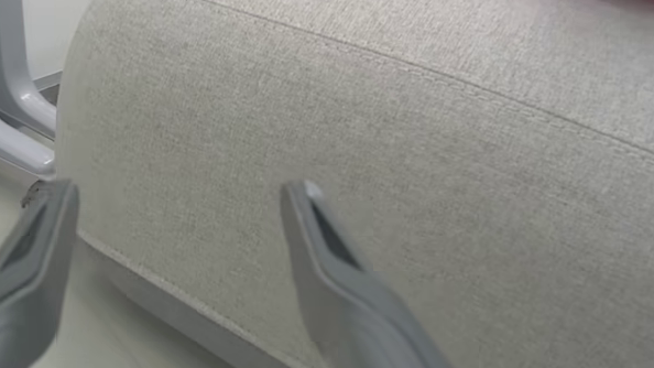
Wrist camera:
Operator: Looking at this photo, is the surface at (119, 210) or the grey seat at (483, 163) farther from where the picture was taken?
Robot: the surface at (119, 210)
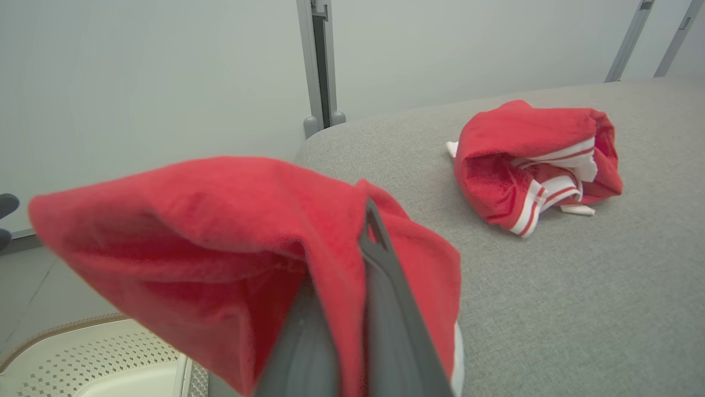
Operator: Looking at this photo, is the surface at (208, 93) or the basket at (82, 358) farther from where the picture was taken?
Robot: the surface at (208, 93)
